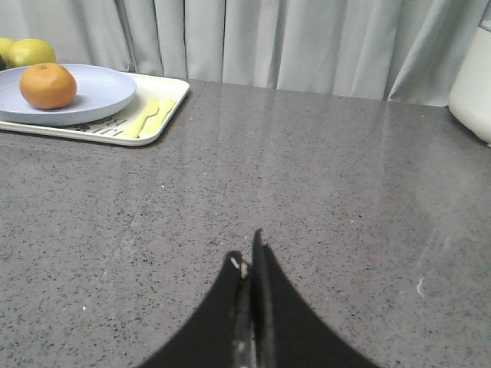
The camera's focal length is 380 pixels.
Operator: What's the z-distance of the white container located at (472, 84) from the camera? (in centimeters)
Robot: 60.8 centimeters
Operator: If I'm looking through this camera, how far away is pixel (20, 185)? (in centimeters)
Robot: 40.3 centimeters
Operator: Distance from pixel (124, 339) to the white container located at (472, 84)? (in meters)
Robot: 0.621 meters
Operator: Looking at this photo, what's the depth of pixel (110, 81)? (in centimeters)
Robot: 66.4 centimeters
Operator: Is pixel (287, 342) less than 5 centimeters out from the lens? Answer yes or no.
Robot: no
